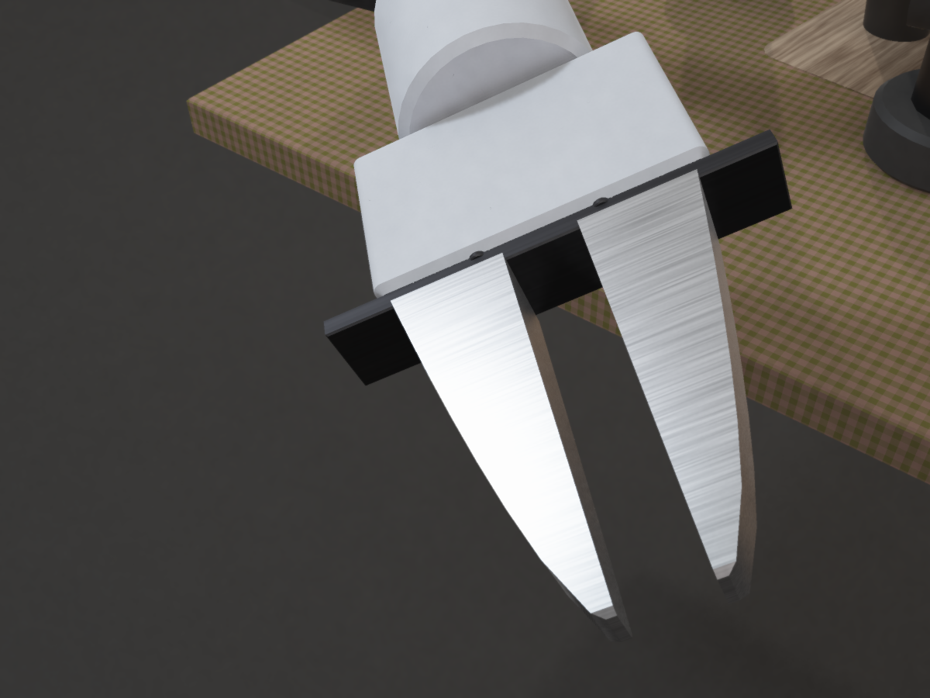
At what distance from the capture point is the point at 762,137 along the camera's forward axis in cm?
24.8

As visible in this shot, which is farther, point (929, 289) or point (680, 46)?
point (680, 46)

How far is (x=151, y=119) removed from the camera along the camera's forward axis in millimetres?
2045

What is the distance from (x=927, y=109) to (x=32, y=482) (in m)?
1.193

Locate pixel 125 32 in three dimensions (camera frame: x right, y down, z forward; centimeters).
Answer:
(-76.9, -71.8, 232.2)

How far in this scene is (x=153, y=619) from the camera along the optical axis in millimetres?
1217

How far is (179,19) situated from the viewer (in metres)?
2.361

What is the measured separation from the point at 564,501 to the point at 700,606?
1.069 meters

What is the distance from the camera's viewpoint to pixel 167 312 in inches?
63.67

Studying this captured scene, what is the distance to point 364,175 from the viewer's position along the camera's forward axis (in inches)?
11.75

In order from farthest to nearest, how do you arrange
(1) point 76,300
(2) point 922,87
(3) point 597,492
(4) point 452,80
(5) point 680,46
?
1. (1) point 76,300
2. (3) point 597,492
3. (5) point 680,46
4. (2) point 922,87
5. (4) point 452,80

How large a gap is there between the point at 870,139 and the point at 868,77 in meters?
0.106

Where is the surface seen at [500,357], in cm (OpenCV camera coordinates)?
(0.8, 0.2, 23.7)

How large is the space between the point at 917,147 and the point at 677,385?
45.3 centimetres

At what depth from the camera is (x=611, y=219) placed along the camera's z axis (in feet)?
0.813

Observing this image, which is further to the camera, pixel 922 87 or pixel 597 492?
pixel 597 492

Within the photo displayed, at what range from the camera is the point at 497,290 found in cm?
24.9

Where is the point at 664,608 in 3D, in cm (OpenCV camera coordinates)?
(23.6, 30.7, 121.0)

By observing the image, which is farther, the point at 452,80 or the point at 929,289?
the point at 929,289

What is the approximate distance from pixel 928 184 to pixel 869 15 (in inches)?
8.25

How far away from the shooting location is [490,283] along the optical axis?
0.251 meters

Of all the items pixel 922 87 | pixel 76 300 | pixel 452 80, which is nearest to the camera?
pixel 452 80

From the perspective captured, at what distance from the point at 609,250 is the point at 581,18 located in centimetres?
59.1
